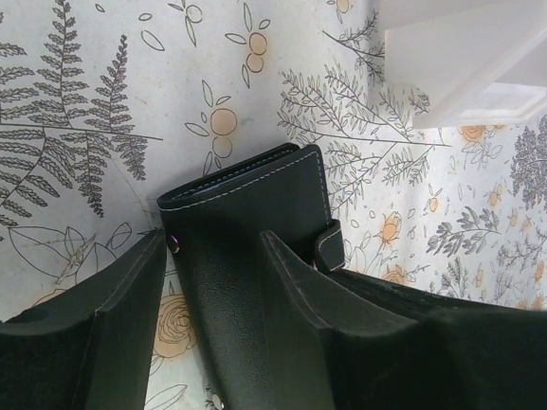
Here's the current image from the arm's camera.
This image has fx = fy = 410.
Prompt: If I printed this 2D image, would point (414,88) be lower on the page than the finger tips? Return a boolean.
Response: False.

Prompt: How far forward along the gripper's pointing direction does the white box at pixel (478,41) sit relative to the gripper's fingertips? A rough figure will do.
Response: Approx. 7 cm.

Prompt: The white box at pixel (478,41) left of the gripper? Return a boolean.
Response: False

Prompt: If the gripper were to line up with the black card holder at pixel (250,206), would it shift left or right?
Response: right

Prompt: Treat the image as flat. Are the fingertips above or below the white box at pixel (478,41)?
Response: In the image, the fingertips are below the white box at pixel (478,41).

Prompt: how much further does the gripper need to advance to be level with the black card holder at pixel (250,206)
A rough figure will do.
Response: It's 1 cm.

